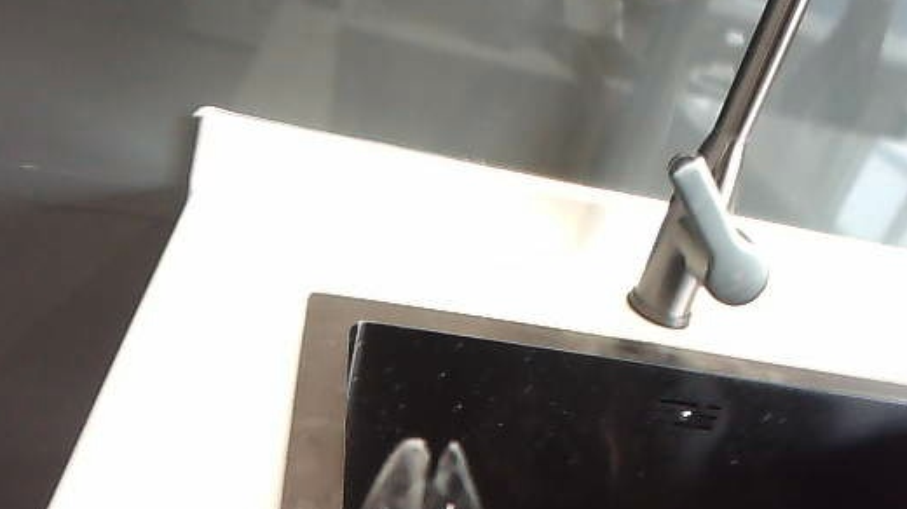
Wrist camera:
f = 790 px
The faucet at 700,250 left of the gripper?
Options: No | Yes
No
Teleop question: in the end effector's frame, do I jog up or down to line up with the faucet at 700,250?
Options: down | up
down
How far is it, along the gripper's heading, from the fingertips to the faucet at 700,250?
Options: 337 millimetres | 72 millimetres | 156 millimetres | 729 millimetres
337 millimetres
